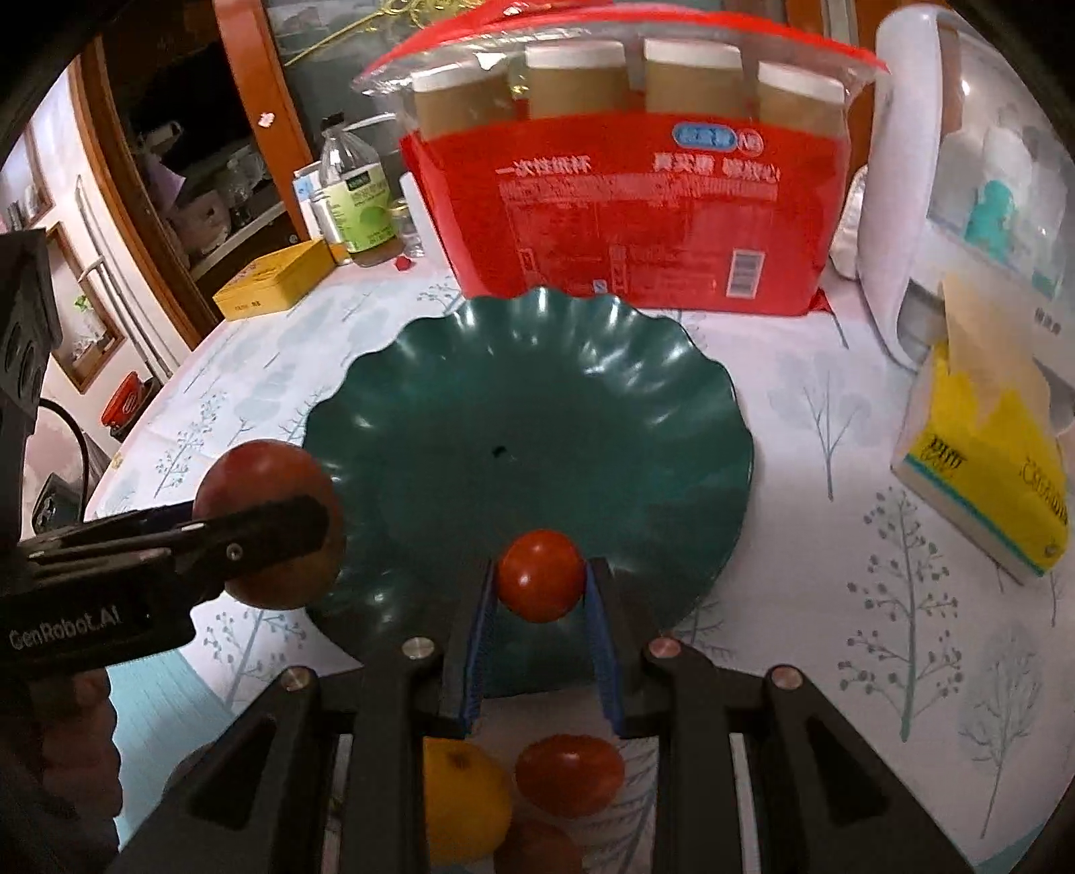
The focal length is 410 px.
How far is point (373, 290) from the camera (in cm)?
37.8
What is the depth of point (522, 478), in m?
0.199
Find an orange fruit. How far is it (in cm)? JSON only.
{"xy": [464, 801], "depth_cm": 8.7}
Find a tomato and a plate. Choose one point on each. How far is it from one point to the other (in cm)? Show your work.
Tomato: at (541, 583), depth ≈ 10.5 cm
Plate: at (538, 377), depth ≈ 23.9 cm
Offset in the image plane ≈ 8.2 cm
Depth offset = 23.9 - 10.5 = 13.4 cm
Distance = √(offset in the image plane² + depth offset²) = √(8.2² + 13.4²) = 15.7 cm
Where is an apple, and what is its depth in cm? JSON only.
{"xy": [267, 475], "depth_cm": 11.4}
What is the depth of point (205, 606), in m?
0.185
